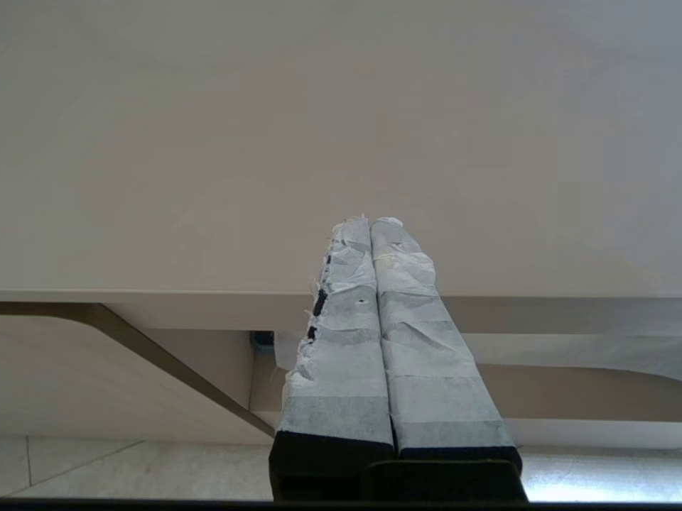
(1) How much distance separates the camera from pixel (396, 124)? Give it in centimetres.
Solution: About 26.2 cm.
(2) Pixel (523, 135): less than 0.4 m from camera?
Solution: yes
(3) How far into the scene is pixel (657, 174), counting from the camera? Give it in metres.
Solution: I'd estimate 0.239 m.
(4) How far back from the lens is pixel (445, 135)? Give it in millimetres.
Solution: It's 258 mm away.
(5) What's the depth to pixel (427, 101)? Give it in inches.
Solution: Somewhere near 10.6 in.
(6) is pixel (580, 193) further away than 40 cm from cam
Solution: no
